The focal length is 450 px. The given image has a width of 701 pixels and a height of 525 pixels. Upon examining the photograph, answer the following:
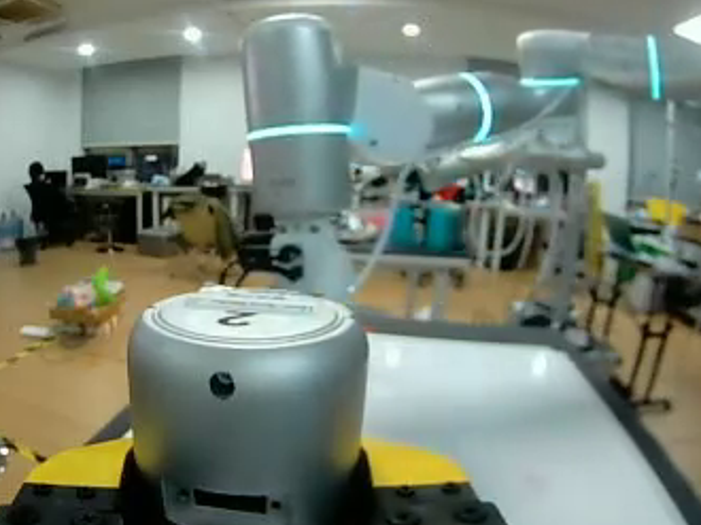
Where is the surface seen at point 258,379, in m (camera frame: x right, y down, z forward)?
(-0.015, 0.019, 0.071)

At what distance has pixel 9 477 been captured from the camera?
3.606 feet

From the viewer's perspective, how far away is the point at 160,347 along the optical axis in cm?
7.2

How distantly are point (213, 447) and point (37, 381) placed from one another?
7.635 ft

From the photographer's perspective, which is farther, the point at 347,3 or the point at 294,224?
the point at 347,3

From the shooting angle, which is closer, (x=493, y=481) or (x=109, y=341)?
(x=493, y=481)

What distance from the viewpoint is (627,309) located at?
11.928ft

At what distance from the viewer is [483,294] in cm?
400.7

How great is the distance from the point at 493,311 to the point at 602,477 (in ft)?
10.755

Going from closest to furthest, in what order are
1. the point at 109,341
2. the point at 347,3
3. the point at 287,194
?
the point at 287,194, the point at 109,341, the point at 347,3

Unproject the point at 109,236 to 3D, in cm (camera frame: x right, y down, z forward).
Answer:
(-275.8, -28.9, 465.8)

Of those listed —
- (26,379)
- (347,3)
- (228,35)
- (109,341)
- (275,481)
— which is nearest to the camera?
(275,481)

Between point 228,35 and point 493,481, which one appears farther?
point 228,35

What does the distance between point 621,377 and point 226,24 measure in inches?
178.91

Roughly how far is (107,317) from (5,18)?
3.241 meters

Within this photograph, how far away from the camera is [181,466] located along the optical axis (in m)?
0.071

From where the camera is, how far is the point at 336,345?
8.1cm

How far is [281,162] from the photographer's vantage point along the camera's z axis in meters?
0.391

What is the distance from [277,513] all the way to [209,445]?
0.061ft

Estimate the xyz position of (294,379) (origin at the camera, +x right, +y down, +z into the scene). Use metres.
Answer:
(-0.009, 0.020, 0.073)

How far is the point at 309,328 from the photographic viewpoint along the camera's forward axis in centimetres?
8.2

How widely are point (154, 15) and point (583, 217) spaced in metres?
4.022

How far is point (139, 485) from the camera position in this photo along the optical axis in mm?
79
